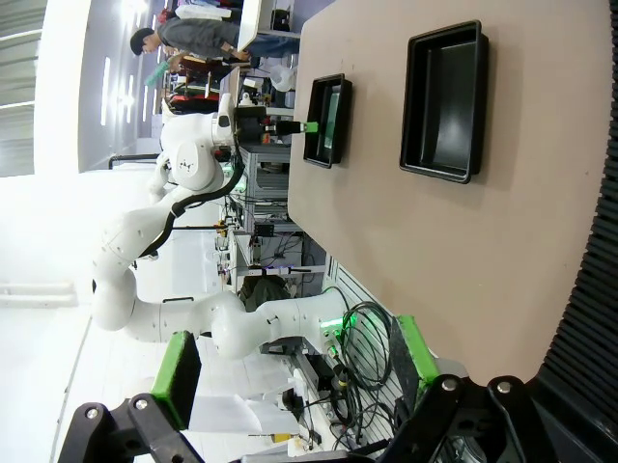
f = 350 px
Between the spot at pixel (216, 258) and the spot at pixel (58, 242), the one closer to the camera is the spot at pixel (216, 258).
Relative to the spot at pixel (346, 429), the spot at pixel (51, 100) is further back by 2.06 m.
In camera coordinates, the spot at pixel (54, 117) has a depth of 3.12 m.
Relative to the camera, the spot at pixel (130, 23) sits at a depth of 4.74 m.
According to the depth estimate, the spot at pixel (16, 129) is 2.94 m from the camera.
